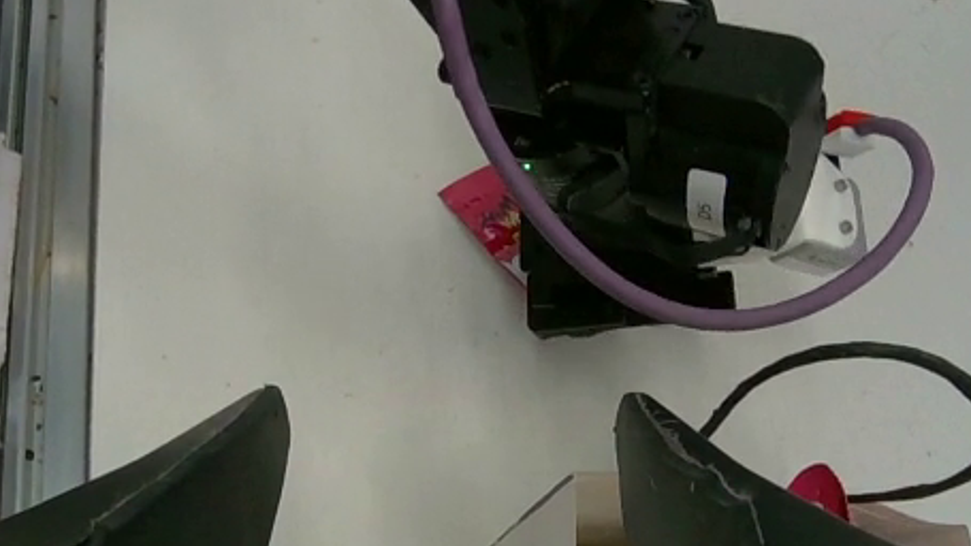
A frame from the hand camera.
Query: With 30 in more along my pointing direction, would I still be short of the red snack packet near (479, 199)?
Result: No.
